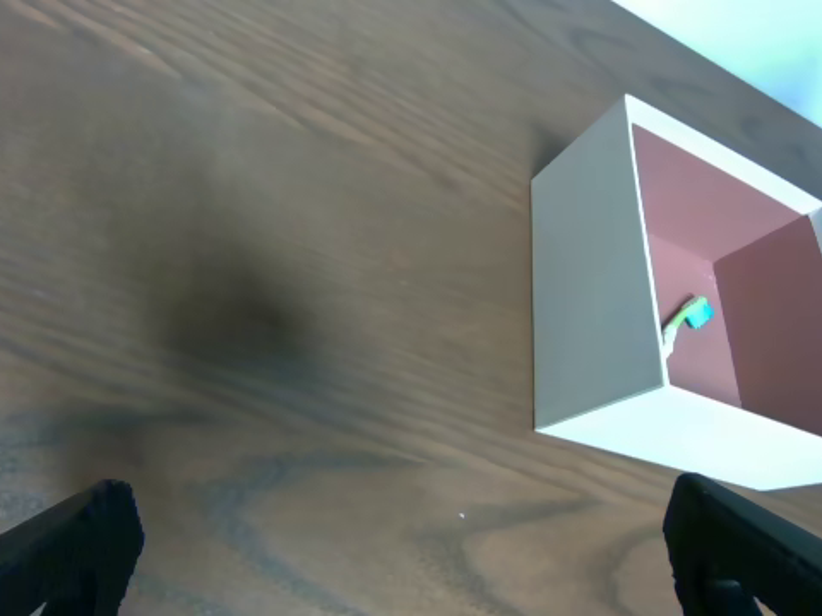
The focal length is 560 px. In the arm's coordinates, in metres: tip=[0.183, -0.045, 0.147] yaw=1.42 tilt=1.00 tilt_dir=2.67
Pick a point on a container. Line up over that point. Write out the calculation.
Container: at (591, 291)
Where the gripper would land: (212, 551)
Gap right in the picture ~ 0.178 m
Gap up in the picture ~ 0.137 m
Picture right, in the arm's axes = (cos(yaw), sin(yaw)) = (cos(1.42), sin(1.42)) = (0.150, 0.989)
Picture up, in the arm's axes = (-sin(yaw), cos(yaw)) = (-0.989, 0.150)
Move = gap right * picture right + gap up * picture up = 0.178 * (0.150, 0.989) + 0.137 * (-0.989, 0.150) = (-0.109, 0.197) m
Goal = tip + move = (0.183, -0.045) + (-0.109, 0.197) = (0.074, 0.152) m
Length of the move = sqrt((-0.109)**2 + 0.197**2) = 0.225 m
Lined up before the move (within 0.02 m)? 0.225 >= 0.02, so no
